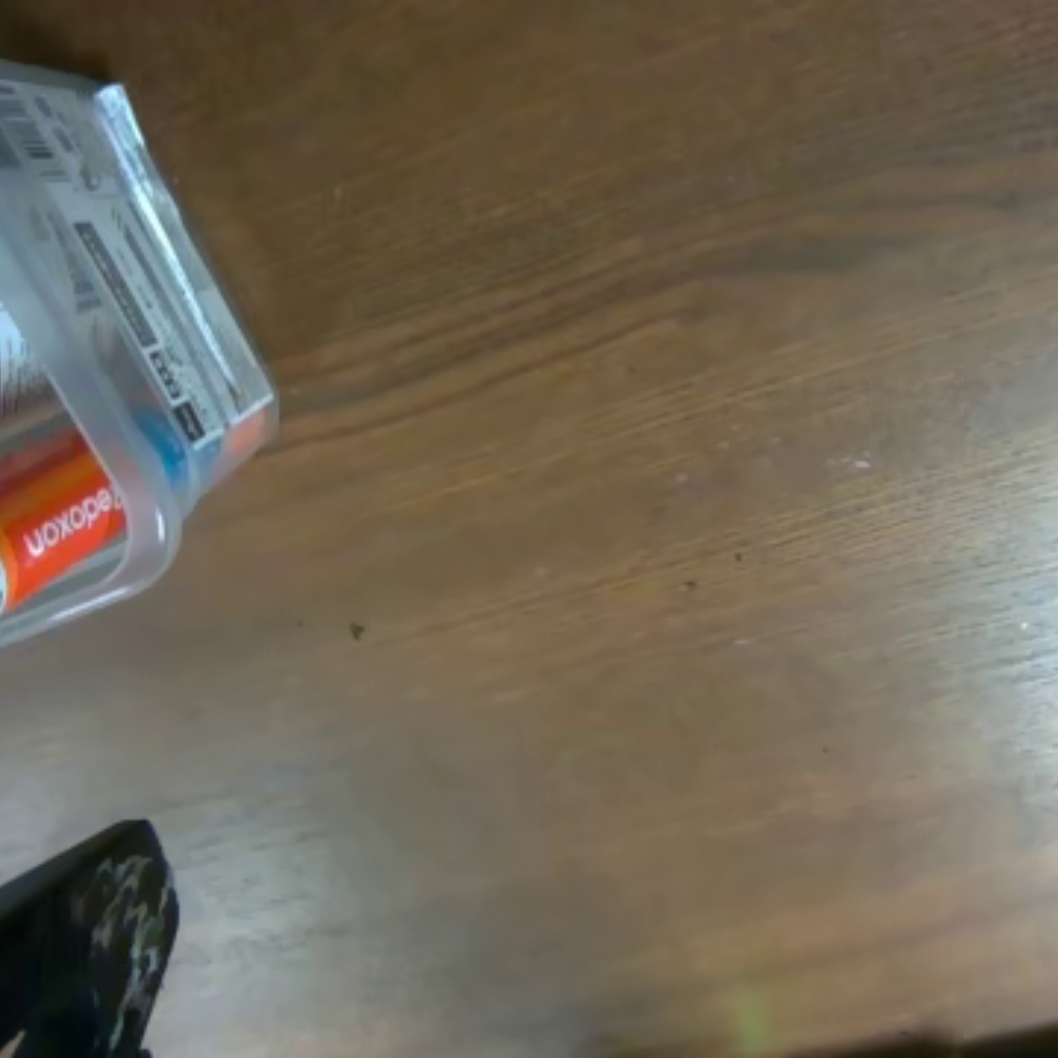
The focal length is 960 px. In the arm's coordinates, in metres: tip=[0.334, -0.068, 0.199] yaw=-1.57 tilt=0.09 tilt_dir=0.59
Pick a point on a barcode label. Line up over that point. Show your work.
Barcode label: at (4, 98)
Where the gripper would land: (664, 400)
Offset right in the picture ≈ -0.149 m
Offset up in the picture ≈ 0.081 m
Picture right, in the arm's axes = (cos(yaw), sin(yaw)) = (cos(-1.57), sin(-1.57)) = (0.001, -1.000)
Picture up, in the arm's axes = (-sin(yaw), cos(yaw)) = (1.000, 0.001)
Move = offset right × picture right + offset up × picture up = -0.149 × (0.001, -1.000) + 0.081 × (1.000, 0.001) = (0.081, 0.149) m
Goal = tip + move = (0.334, -0.068) + (0.081, 0.149) = (0.415, 0.081) m
Distance to move = √(0.081² + 0.149²) = 0.170 m
Already lined up (within 0.02 m)? 0.170 ≥ 0.02, so no
